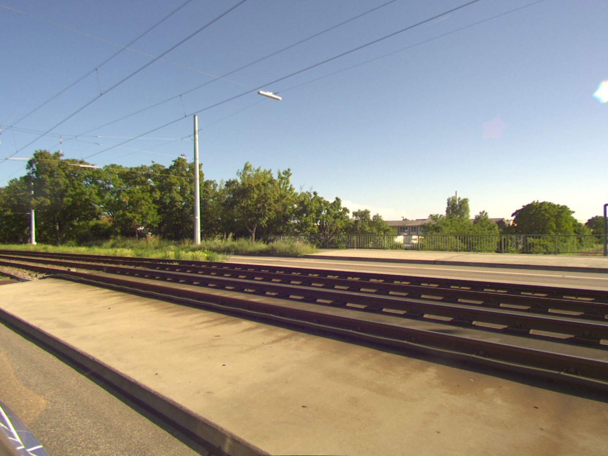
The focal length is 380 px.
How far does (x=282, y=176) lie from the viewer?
3438cm

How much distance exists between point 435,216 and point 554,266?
5804 centimetres

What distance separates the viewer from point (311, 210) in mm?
32299

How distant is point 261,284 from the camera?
31.8 feet

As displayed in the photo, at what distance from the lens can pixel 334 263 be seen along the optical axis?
19.1 meters

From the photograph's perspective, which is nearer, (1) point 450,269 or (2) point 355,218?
(1) point 450,269

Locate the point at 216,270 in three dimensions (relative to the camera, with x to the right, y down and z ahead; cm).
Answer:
(-317, 149, 1373)

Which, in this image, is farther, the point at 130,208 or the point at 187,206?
the point at 187,206

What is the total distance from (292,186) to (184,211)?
15.1 m

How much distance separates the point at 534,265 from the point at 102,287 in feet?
47.9

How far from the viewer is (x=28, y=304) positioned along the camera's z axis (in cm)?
779

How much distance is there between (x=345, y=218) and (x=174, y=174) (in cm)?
2419

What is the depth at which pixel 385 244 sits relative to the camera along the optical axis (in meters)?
27.4

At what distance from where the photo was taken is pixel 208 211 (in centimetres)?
4345

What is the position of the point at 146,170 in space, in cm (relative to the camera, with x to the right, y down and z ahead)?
(-1906, -678, 4581)

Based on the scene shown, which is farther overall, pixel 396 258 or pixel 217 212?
pixel 217 212

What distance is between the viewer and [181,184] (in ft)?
140

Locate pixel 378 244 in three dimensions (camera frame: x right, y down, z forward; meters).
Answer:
(5.46, 1.20, 27.90)

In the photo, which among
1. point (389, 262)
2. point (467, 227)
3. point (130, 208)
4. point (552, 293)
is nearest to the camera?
point (552, 293)

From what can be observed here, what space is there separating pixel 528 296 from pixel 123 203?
1813 inches

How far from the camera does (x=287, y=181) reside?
3367cm

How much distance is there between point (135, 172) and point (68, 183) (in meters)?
14.4

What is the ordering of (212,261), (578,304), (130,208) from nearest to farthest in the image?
(578,304), (212,261), (130,208)
